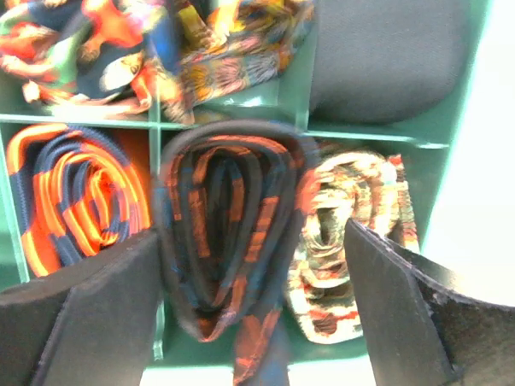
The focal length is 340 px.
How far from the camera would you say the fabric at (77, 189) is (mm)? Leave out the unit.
159
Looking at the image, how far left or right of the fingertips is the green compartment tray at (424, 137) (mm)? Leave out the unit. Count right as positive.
+74
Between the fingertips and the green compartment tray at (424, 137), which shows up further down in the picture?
the fingertips
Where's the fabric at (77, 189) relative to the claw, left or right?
left
